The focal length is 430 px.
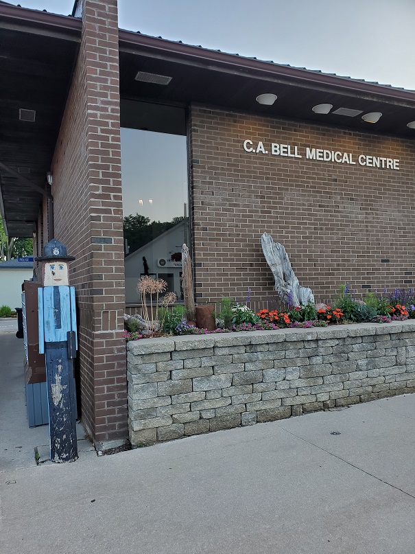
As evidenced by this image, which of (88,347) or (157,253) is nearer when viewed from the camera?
(88,347)

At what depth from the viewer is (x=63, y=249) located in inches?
159

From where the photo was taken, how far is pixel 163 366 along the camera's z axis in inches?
168

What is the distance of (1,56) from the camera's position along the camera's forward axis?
191 inches

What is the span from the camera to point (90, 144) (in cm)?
438

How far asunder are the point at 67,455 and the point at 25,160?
275 inches

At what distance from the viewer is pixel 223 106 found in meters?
6.60

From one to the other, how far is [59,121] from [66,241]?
77.3 inches

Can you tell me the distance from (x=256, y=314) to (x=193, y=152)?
257 centimetres

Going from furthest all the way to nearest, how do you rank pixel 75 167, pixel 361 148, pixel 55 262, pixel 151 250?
pixel 361 148, pixel 151 250, pixel 75 167, pixel 55 262

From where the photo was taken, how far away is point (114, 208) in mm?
4449

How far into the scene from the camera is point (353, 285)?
7508 millimetres

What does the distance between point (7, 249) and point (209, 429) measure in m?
45.8

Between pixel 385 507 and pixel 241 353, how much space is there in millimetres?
2041

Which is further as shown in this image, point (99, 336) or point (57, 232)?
point (57, 232)

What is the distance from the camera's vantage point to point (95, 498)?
3.22m

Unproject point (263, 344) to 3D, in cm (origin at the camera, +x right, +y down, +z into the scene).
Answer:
(62, 75, 478)

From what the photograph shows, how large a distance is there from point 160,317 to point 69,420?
169 cm

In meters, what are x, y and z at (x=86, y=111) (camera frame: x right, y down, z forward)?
(-1.24, -1.70, 4.42)

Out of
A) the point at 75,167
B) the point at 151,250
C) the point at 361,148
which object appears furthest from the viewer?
the point at 361,148

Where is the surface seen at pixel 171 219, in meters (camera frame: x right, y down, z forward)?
(-0.55, -0.88, 6.54)

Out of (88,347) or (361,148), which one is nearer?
(88,347)

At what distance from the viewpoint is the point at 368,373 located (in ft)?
17.7
